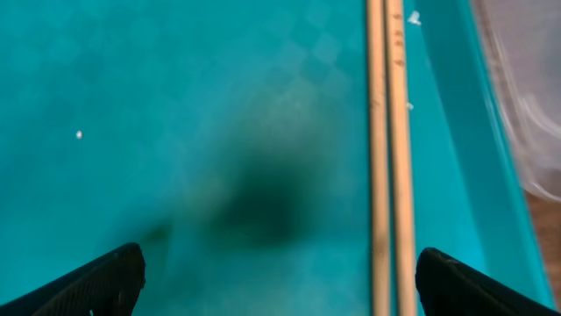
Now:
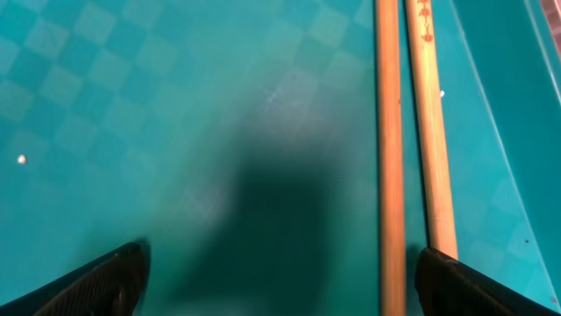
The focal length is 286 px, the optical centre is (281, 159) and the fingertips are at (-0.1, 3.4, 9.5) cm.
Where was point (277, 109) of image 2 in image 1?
[284, 110]
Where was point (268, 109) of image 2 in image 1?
[277, 109]
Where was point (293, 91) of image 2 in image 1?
[297, 96]
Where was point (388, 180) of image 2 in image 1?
[376, 170]
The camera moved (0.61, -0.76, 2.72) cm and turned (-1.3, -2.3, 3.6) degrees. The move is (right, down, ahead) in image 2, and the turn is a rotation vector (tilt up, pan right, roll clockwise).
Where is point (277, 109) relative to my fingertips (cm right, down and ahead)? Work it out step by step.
In image 1: (284, 110)
Lens distortion: small
Corrected for the turn = (284, 110) rotated by (1.3, 2.3, -3.6) degrees = (292, 103)
Parallax in x = 292 - 277 = 15 px
Pixels from centre = 292 - 281 = 11 px
Depth = (focal length * move right - pixels from centre * move ahead) / parallax = (286 * 0.61 - 11 * 2.72) / 15 = (174.46 - 29.92) / 15 = 144.54 / 15 = 9.6 cm
Right of the camera = (x - centre x) * depth / focal length = (277 - 281) * 9.6 / 286 = -0.1 cm
Down from the camera = (y - centre y) * depth / focal length = (109 - 159) * 9.6 / 286 = -1.7 cm
Offset = (right, down, depth) - fingertips = (-0.1, -1.7, 9.6) - (-0.1, 3.4, 9.5) = (0.0, -5.1, 0.1) cm
Is that point where the fingertips would close? no
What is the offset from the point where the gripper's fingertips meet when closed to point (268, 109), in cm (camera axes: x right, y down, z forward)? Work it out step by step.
In image 1: (277, 109)
Lens distortion: small
Corrected for the turn = (277, 109) rotated by (1.3, 2.3, -3.6) degrees = (285, 102)
Parallax in x = 285 - 268 = 17 px
Pixels from centre = 285 - 281 = 4 px
Depth = (focal length * move right - pixels from centre * move ahead) / parallax = (286 * 0.61 - 4 * 2.72) / 17 = (174.46 - 10.88) / 17 = 163.58 / 17 = 9.6 cm
Right of the camera = (x - centre x) * depth / focal length = (268 - 281) * 9.6 / 286 = -0.4 cm
Down from the camera = (y - centre y) * depth / focal length = (109 - 159) * 9.6 / 286 = -1.7 cm
Offset = (right, down, depth) - fingertips = (-0.4, -1.7, 9.6) - (-0.1, 3.4, 9.5) = (-0.3, -5.1, 0.1) cm
Is that point where the fingertips would close? no
